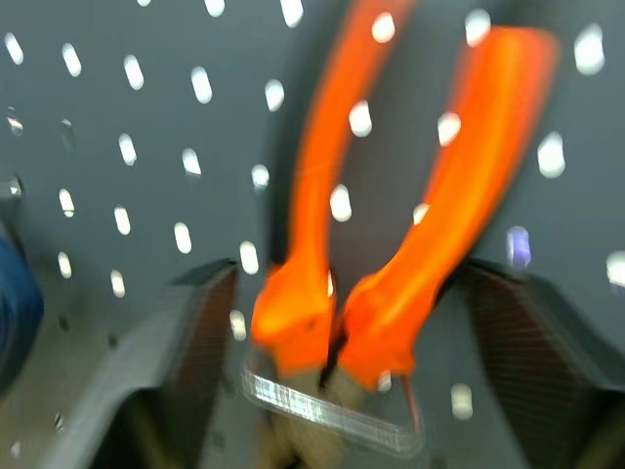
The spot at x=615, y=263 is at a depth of 4 in.
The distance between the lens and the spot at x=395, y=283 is 3 in.
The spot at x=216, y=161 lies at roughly 4 in from the camera.
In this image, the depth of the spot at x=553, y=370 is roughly 3 in.
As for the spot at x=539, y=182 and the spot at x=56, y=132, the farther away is the spot at x=56, y=132.
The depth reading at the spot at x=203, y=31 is 4 in.
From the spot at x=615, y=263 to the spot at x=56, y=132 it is 7 in.
